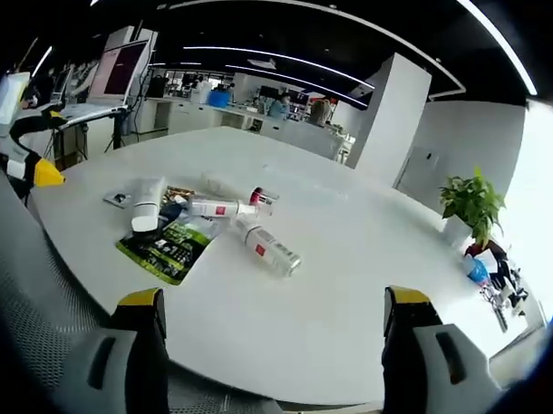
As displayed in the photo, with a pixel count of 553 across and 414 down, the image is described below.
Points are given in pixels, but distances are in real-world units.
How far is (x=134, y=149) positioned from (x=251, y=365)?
0.621 m

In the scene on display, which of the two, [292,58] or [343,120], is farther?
[343,120]

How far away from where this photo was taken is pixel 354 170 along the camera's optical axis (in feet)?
3.533

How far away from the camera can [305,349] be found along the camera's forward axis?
0.517ft

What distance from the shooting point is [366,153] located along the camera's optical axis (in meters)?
2.427

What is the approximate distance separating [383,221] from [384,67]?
9.495 feet

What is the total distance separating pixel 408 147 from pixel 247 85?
4.577 m

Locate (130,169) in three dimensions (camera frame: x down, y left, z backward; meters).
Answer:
(-0.088, 0.347, -0.353)

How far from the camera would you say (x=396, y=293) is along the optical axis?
0.276 ft

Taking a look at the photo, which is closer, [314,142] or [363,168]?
[314,142]

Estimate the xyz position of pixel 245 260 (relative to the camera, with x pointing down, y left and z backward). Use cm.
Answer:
(7.3, 4.2, -25.0)

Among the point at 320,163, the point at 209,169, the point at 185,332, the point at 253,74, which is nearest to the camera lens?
the point at 185,332

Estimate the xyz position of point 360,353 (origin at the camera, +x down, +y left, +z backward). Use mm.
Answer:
(173, -99, -158)

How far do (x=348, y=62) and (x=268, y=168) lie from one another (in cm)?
419.0

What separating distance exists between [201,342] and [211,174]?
0.326m

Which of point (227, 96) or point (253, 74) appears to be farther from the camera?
point (253, 74)

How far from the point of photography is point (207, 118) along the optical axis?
8.104 feet

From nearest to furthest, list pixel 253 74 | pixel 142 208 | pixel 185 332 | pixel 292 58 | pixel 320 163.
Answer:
pixel 185 332, pixel 142 208, pixel 320 163, pixel 292 58, pixel 253 74

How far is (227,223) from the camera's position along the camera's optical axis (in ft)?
1.008

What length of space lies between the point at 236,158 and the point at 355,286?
1.692 ft

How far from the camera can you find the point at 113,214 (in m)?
0.226

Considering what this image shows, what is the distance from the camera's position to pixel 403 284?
0.943ft

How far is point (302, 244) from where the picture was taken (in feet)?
1.046
